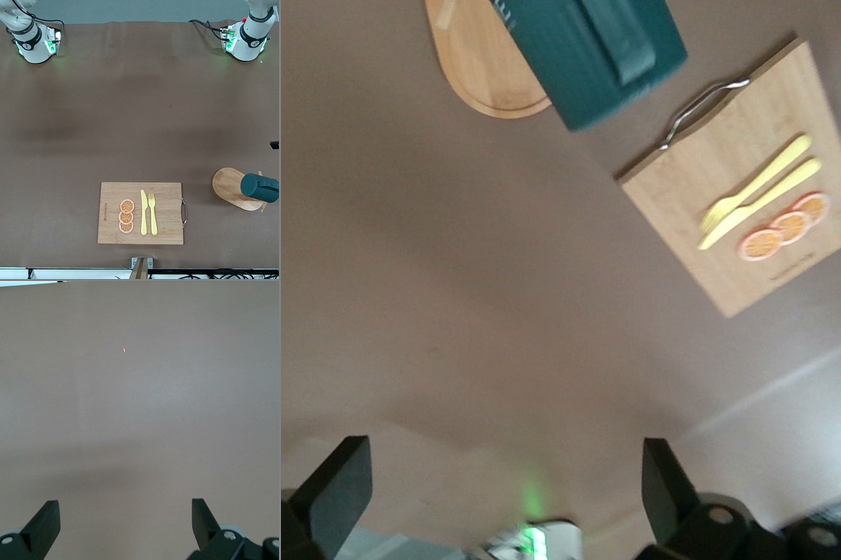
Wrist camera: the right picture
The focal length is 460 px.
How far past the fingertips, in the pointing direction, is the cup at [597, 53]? 7.2 centimeters.
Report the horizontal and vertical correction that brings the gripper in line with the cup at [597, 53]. Right 4.0 centimeters / up 17.1 centimeters.
